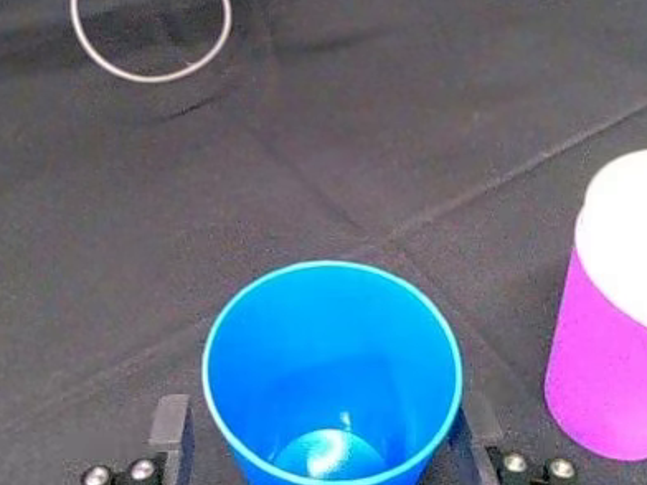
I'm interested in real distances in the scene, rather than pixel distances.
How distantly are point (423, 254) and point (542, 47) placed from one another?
0.20 metres

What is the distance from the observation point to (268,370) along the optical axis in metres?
0.19

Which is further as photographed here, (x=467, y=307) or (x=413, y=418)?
(x=467, y=307)

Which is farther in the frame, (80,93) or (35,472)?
(80,93)

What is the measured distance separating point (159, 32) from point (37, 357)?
0.834ft

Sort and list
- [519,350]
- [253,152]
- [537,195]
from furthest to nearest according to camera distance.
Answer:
[253,152], [537,195], [519,350]

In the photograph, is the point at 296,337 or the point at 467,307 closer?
the point at 296,337

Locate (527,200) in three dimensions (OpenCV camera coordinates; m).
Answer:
(0.098, -0.021, 0.319)

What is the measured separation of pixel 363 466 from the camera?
0.687ft

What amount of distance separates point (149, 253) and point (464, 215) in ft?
0.49

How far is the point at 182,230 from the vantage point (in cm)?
30.6

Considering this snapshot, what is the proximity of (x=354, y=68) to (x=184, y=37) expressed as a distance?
11.8cm

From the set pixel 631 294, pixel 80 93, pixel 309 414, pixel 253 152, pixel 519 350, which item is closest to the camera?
pixel 631 294

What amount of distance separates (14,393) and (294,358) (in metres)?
0.13

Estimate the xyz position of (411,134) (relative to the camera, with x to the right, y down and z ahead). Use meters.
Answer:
(0.047, -0.059, 0.353)

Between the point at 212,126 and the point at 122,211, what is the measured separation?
0.253 feet

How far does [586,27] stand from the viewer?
1.401 feet

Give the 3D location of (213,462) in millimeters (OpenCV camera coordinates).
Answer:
(-39, 77, 230)

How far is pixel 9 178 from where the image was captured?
1.081 ft

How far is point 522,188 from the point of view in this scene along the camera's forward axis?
1.064 feet

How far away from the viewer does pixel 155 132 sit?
355mm

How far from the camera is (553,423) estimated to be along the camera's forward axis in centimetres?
24.2

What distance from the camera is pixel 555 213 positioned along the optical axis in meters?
0.31
